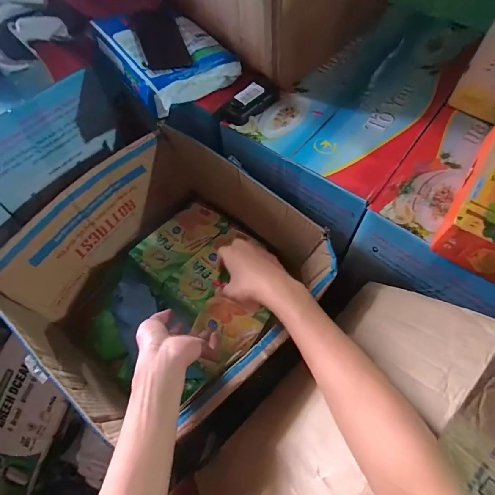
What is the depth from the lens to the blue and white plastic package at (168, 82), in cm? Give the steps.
Edges: (92, 21), (167, 115)
True size across the line of sight ≈ 21.5 cm
Apparent size = √((167 - 92)² + (115 - 21)²) = 120 px
Focal length ≈ 330 px
Distance = focal length · true size / apparent size = 330 · 21.5 / 120 = 59.1 cm
